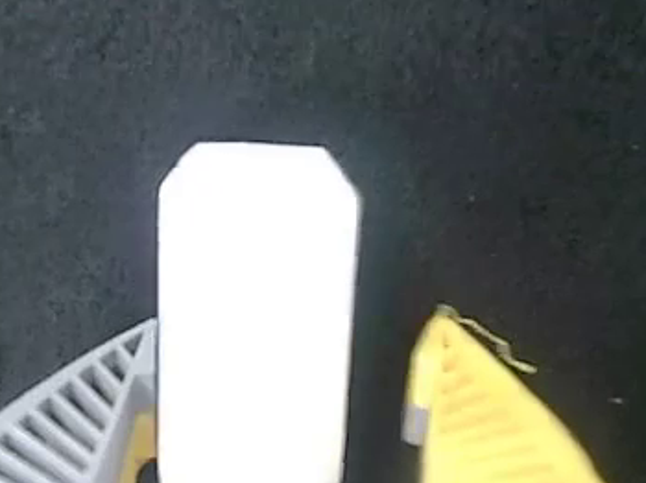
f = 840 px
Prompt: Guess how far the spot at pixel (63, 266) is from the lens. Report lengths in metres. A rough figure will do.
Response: 0.15 m.

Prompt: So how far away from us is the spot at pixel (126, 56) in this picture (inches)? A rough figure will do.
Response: 6 in.

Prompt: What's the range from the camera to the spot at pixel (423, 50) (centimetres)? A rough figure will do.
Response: 15 cm.

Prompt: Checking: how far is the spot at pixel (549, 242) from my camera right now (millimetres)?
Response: 155 mm.

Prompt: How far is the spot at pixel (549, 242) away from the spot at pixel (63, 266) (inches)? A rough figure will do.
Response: 3 in.

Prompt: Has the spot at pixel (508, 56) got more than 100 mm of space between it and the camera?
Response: Yes.

